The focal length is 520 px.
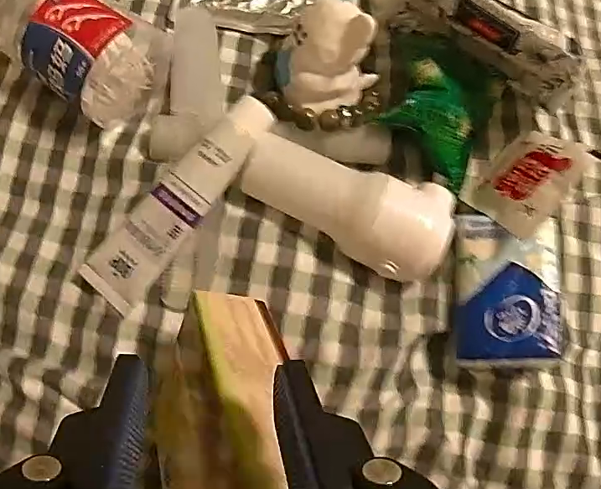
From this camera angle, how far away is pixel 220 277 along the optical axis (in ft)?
0.77

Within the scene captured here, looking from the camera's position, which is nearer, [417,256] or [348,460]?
[348,460]

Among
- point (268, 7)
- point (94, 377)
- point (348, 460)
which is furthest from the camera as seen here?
point (268, 7)

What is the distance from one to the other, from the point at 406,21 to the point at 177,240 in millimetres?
183

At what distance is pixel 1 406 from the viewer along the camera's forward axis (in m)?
0.21

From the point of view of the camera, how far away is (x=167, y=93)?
10.46 inches

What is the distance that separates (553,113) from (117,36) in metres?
0.24

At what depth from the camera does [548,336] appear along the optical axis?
0.738 feet

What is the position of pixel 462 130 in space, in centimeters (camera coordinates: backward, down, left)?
(-26.8, -6.1, -9.0)

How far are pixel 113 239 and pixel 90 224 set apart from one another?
0.02 meters

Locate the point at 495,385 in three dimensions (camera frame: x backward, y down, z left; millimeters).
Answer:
(-235, 68, -98)

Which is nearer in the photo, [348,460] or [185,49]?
[348,460]

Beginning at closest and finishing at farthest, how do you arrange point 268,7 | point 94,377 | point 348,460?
point 348,460 < point 94,377 < point 268,7

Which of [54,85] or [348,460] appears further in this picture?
[54,85]

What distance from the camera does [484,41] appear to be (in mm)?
259

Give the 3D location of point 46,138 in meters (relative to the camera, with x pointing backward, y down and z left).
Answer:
(-0.258, -0.060, 0.140)

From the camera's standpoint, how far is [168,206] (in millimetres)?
236

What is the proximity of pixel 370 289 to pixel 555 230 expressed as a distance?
0.11 m

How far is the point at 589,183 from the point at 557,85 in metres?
0.06

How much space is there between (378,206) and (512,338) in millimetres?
90

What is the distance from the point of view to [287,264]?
24.1cm

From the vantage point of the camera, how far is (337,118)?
0.840 feet

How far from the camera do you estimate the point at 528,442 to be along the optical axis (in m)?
0.22
